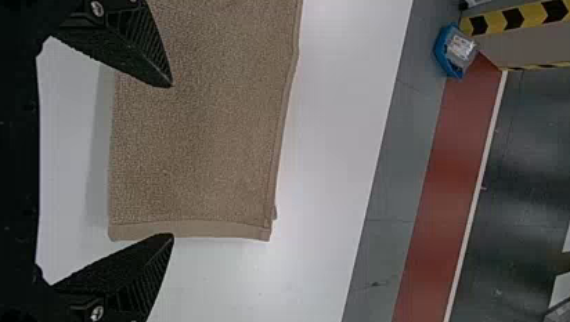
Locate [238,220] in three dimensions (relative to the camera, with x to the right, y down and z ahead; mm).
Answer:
(-47, 61, 309)

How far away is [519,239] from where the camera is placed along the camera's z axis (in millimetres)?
3468

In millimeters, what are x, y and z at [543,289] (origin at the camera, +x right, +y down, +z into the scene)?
(3874, 1934, 4412)

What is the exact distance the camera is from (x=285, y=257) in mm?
369

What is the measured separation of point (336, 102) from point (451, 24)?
1.899 m

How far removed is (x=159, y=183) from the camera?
0.259 meters

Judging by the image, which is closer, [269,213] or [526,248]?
[269,213]

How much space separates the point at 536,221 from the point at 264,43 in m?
4.764

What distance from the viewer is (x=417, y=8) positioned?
1.694 metres

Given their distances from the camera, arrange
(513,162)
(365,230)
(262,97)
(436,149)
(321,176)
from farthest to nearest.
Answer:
(513,162), (436,149), (365,230), (321,176), (262,97)

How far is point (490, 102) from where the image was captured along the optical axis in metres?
2.463

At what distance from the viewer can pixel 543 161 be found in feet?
11.569

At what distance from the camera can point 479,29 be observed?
1.899m

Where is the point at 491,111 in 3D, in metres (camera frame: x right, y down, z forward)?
(1.761, -0.424, 2.499)

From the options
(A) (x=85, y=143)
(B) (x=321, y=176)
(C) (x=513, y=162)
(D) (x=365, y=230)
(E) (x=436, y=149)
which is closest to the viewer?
(A) (x=85, y=143)

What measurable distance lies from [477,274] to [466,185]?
1076 millimetres

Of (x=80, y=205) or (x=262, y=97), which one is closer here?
(x=80, y=205)

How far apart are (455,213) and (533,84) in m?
1.760

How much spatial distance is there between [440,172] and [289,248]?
6.895 ft

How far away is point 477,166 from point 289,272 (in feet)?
8.837

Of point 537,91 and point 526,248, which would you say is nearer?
point 537,91

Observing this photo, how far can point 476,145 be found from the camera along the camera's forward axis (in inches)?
96.00

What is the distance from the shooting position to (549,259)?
4.412 m
